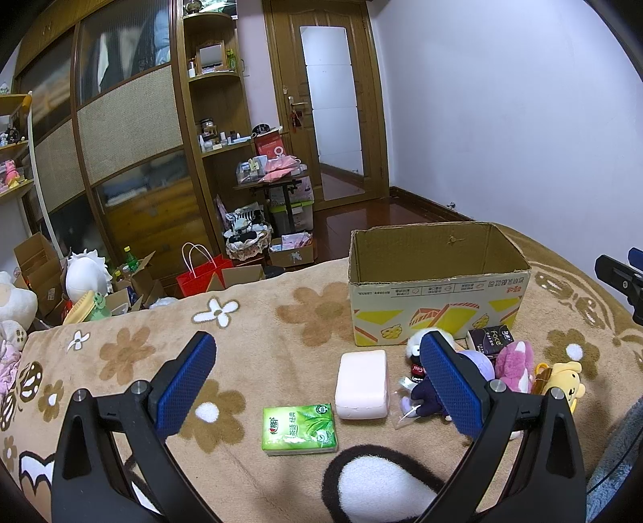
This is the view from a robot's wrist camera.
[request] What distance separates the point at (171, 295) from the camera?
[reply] 48.3 inches.
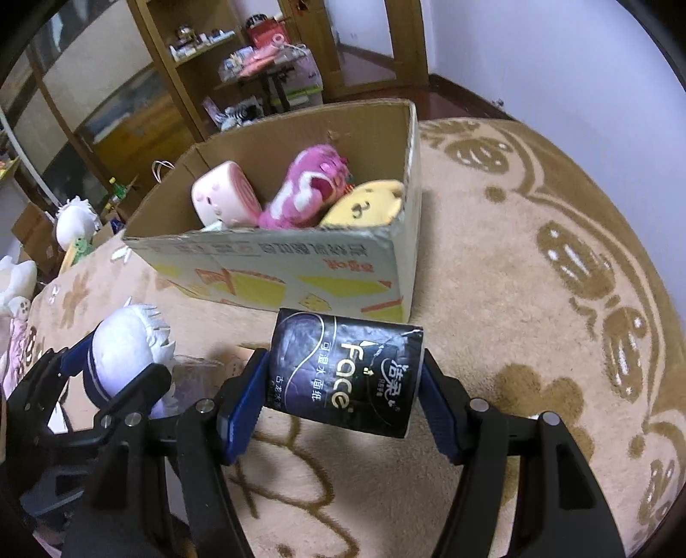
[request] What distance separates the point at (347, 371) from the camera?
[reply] 3.8 inches.
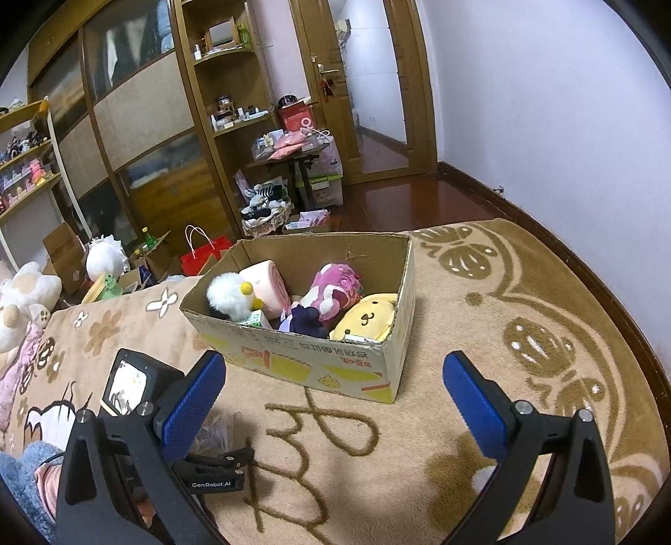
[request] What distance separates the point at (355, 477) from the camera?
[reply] 7.4 inches.
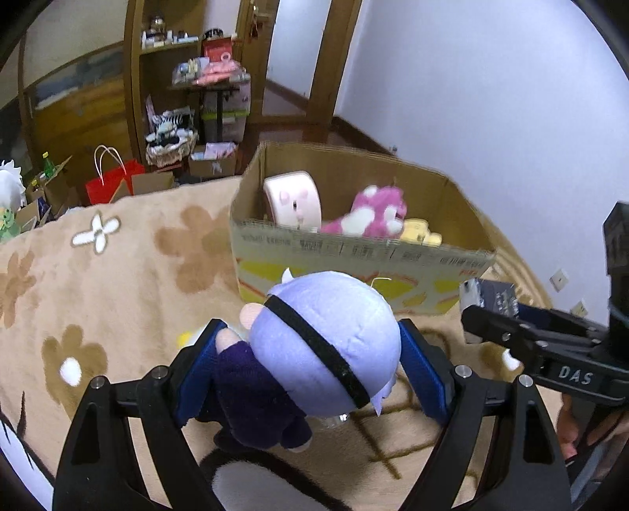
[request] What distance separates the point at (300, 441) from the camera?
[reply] 3.4 inches.
